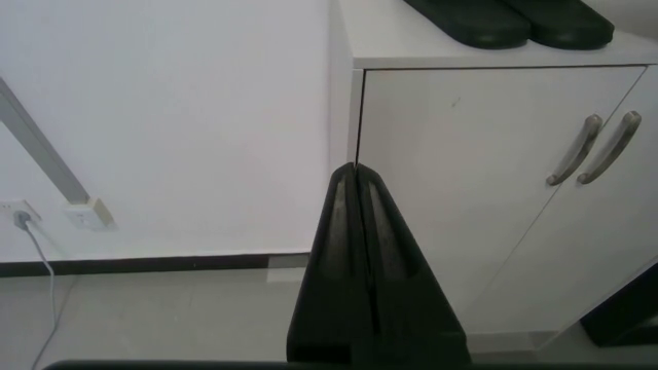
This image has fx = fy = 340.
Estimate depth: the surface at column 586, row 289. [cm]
56.1cm
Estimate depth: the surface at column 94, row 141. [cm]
59.7cm
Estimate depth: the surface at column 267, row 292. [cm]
86.1cm
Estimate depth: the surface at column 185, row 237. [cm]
80.3cm
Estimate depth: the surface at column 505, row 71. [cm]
25.3cm
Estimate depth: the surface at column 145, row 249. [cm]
82.6cm
